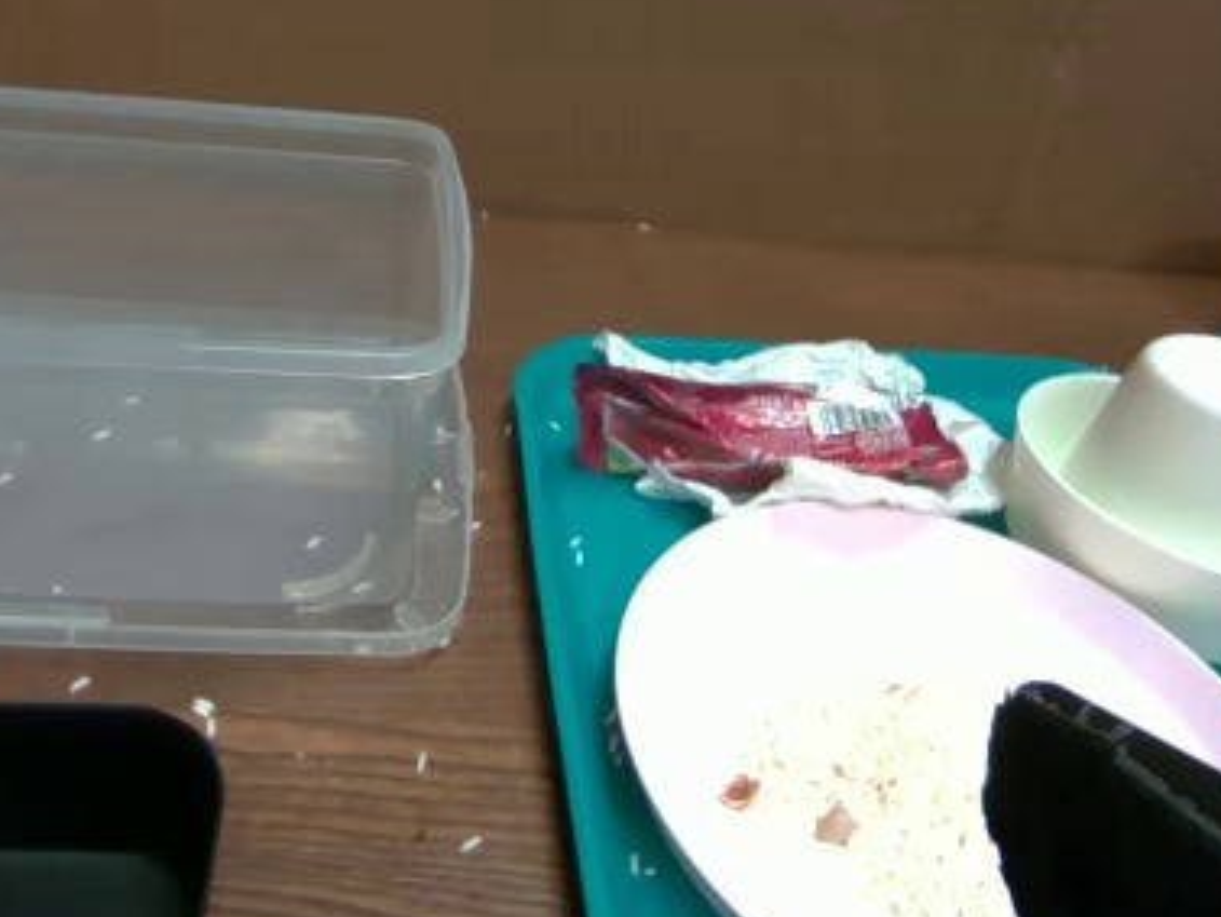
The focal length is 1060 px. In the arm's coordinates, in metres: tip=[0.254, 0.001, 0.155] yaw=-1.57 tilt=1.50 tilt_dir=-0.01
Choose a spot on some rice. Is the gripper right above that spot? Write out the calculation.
Rice: at (846, 737)
Spot straight below the gripper: below the picture
Error right in the picture ≈ 0.120 m
Error up in the picture ≈ 0.136 m
Picture right, in the arm's axes = (cos(yaw), sin(yaw)) = (cos(-1.57), sin(-1.57)) = (0.001, -1.000)
Picture up, in the arm's axes = (-sin(yaw), cos(yaw)) = (1.000, 0.001)
Move = error right * picture right + error up * picture up = 0.120 * (0.001, -1.000) + 0.136 * (1.000, 0.001) = (0.136, -0.120) m
New position = tip + move = (0.254, 0.001) + (0.136, -0.120) = (0.390, -0.119) m
Distance to move = sqrt(0.136^2 + (-0.120)^2) = 0.181 m
Lined up (within 0.02 m)? 0.181 >= 0.02, so no
